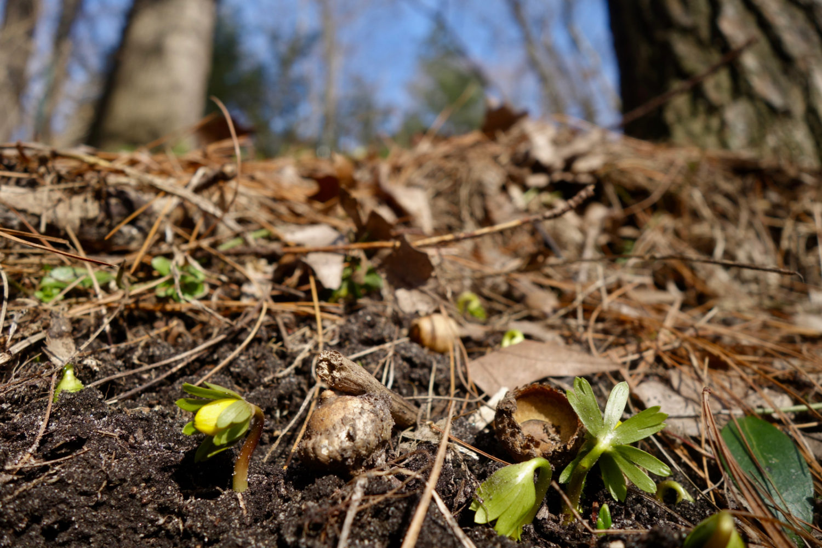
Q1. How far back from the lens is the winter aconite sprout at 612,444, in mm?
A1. 144 mm

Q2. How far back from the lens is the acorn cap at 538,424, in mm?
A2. 159 mm

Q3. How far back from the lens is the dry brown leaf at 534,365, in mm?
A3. 190 mm

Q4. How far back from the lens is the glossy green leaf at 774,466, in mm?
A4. 169 mm

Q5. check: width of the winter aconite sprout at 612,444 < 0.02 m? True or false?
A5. false

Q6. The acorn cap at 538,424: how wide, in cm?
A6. 2.7 cm

